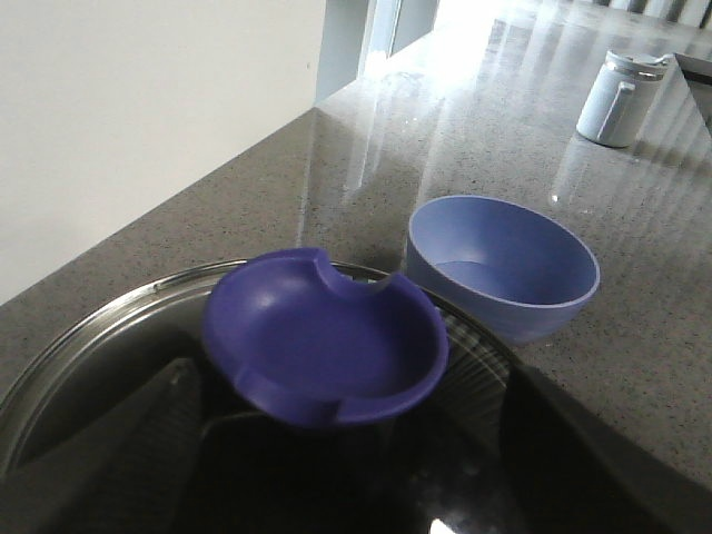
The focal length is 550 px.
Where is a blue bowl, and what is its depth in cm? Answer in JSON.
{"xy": [497, 258], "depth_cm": 49.4}
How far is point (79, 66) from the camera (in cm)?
37.0
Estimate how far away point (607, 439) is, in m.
0.085
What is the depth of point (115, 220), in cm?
45.3
